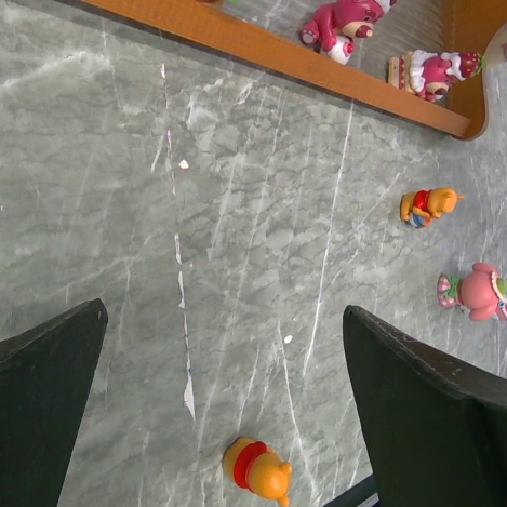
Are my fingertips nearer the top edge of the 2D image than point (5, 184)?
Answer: No.
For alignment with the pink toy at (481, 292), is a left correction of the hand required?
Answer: No.
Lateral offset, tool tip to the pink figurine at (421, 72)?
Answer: Roughly 16.6 centimetres to the right for the pink figurine at (421, 72).
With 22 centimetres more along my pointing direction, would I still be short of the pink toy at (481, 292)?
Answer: No.
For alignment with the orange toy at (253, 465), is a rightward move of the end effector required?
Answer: Yes.
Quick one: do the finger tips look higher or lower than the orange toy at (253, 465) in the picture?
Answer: In the picture, the finger tips appear higher than the orange toy at (253, 465).
